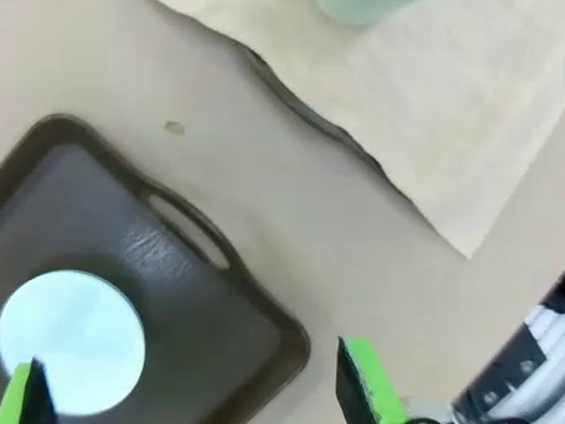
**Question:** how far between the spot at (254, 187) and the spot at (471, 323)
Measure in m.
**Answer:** 0.236 m

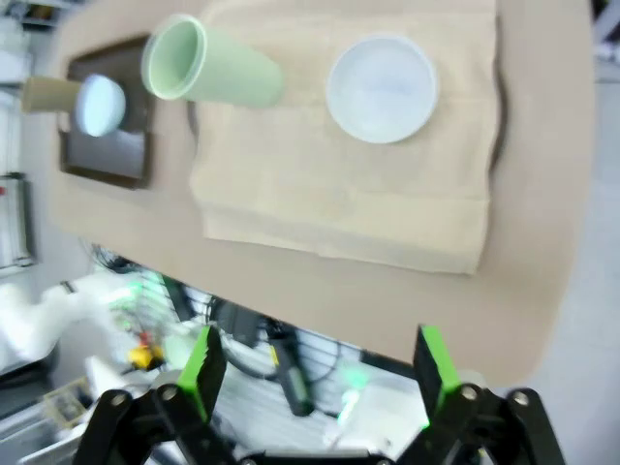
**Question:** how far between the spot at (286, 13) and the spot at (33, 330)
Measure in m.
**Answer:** 0.826 m

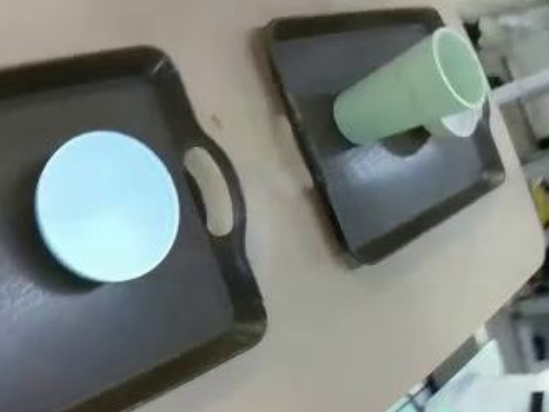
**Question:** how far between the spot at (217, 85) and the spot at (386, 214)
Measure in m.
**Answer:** 0.254 m

